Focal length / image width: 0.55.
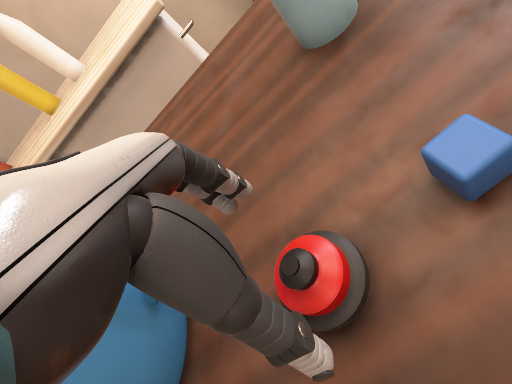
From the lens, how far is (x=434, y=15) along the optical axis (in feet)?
0.832

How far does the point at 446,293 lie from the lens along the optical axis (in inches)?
6.63

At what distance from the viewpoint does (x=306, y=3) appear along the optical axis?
0.294 meters

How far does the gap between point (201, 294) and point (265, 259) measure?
0.580 ft

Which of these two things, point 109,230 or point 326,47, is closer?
point 109,230

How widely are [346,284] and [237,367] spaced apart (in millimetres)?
123

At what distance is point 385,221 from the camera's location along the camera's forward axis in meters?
0.207

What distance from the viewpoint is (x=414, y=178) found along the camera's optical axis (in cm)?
20.7

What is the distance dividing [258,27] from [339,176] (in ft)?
1.071

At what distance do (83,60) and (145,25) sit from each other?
58.5 cm

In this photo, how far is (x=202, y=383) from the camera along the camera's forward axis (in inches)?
9.79

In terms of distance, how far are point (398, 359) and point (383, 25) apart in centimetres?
29.1

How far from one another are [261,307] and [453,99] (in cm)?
20.9

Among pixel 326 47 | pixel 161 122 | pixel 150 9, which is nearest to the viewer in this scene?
pixel 326 47

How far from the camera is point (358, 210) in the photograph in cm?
22.4

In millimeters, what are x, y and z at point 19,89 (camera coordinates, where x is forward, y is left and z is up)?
(1080, 881, 382)

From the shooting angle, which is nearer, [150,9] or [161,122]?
[161,122]

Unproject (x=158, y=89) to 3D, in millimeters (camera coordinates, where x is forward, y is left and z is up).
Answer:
(1047, 352, 370)

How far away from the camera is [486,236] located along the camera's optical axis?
168mm

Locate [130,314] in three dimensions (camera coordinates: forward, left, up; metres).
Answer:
(0.244, 0.106, -0.103)

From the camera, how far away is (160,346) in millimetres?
253

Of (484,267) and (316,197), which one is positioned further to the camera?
(316,197)

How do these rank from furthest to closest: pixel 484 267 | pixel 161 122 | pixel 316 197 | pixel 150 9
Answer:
1. pixel 150 9
2. pixel 161 122
3. pixel 316 197
4. pixel 484 267
